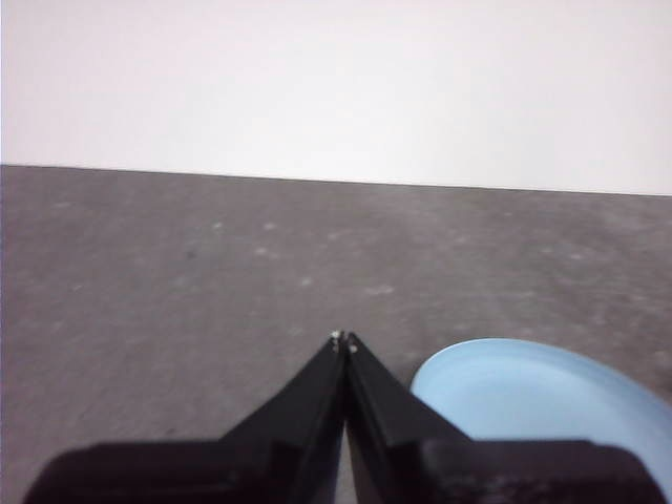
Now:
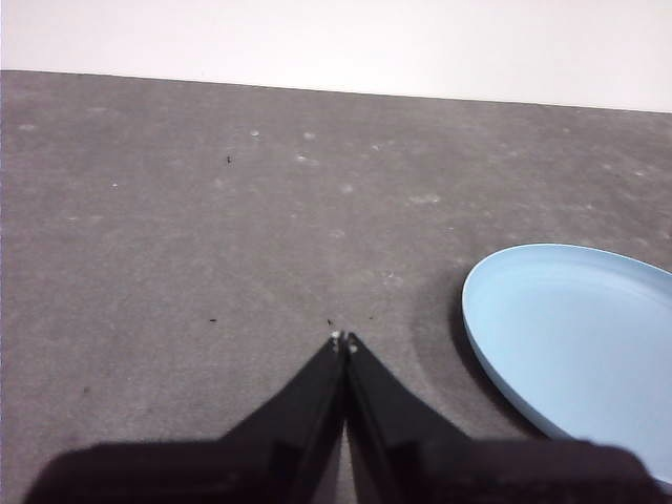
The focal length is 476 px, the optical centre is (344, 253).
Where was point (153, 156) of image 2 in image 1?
[117, 254]
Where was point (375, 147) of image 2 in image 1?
[332, 237]
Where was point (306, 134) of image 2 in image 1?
[266, 226]
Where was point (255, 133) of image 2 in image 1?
[216, 226]
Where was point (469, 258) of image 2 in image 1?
[420, 351]
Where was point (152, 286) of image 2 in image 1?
[111, 397]
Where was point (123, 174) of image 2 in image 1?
[85, 275]
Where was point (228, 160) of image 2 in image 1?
[189, 255]
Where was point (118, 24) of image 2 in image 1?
[85, 121]
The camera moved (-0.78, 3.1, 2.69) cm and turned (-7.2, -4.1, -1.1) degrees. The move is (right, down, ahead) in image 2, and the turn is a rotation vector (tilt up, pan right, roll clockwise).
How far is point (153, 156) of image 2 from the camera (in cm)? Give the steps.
Match in image 1: (117, 254)
Lens distortion: small
Without the rotation = (117, 254) rotated by (7.2, 4.1, 1.1) degrees = (156, 191)
Parallax in y = 191 - 156 = 35 px
Pixels from centre = 191 - 253 = -62 px
Depth = (focal length · move down - pixels from centre · move ahead) / parallax = (476 · 3.1 - (-62) · 2.69) / 35 = (1475.6 - (-166.78)) / 35 = 1642.38 / 35 = 46.9 cm
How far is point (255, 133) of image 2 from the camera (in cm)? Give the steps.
Match in image 1: (216, 226)
Lens distortion: small
Without the rotation = (216, 226) rotated by (7.2, 4.1, 1.1) degrees = (251, 164)
Parallax in y = 164 - 133 = 31 px
Pixels from centre = 164 - 253 = -89 px
Depth = (focal length · move down - pixels from centre · move ahead) / parallax = (476 · 3.1 - (-89) · 2.69) / 31 = (1475.6 - (-239.41)) / 31 = 1715.01 / 31 = 55.3 cm
